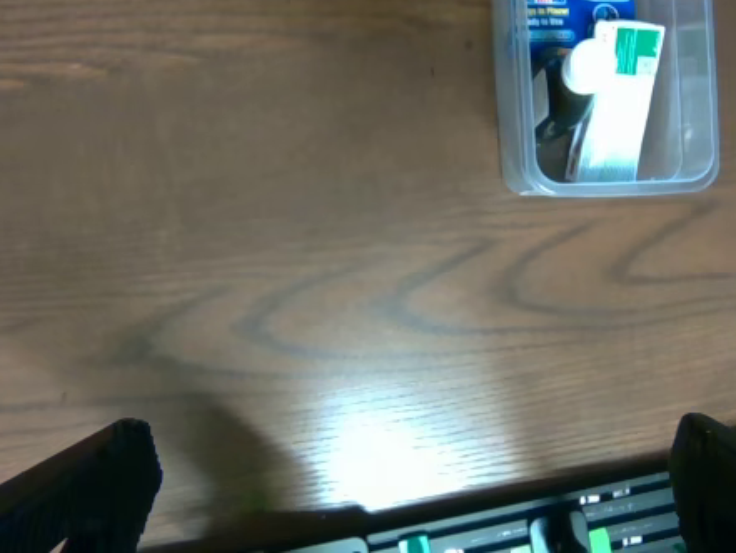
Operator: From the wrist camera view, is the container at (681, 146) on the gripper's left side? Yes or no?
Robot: No
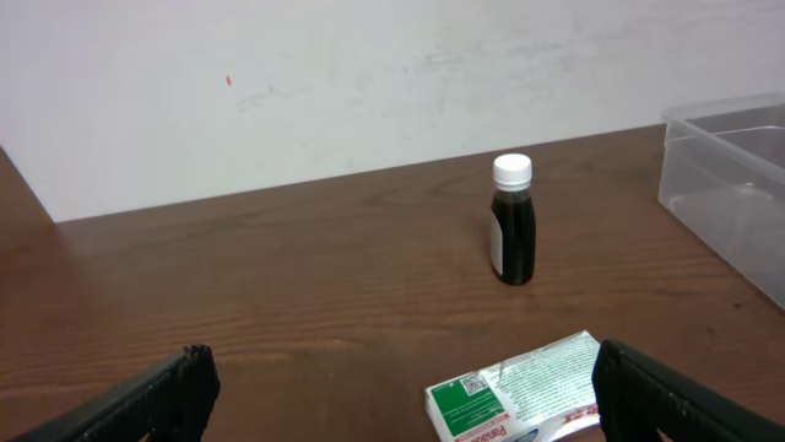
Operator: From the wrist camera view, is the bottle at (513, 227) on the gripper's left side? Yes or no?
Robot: No
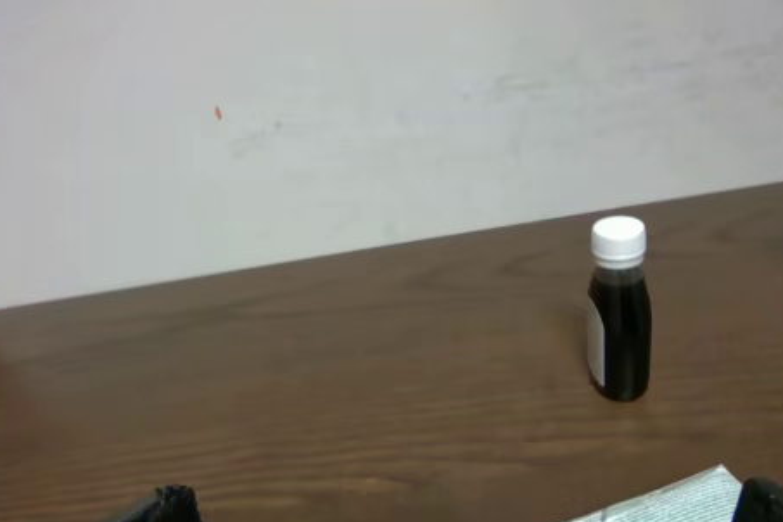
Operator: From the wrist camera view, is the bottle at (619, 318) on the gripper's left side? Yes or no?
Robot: No
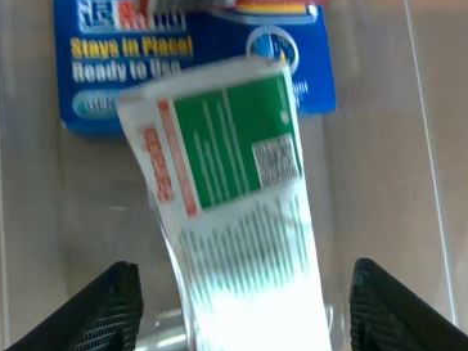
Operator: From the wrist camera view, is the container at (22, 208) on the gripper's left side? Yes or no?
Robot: Yes
